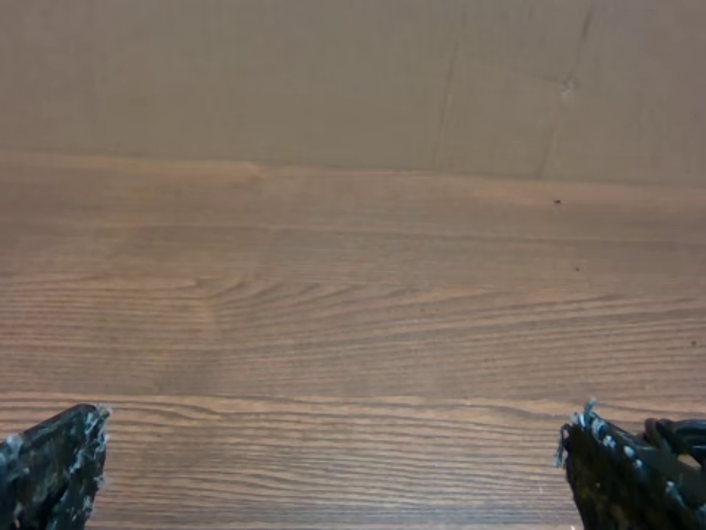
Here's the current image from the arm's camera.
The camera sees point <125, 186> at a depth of 0.516 m.
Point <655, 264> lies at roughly 0.480 m from the camera.
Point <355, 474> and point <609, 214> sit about 0.460 m from each other.
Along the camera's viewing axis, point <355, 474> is 0.262 m out.
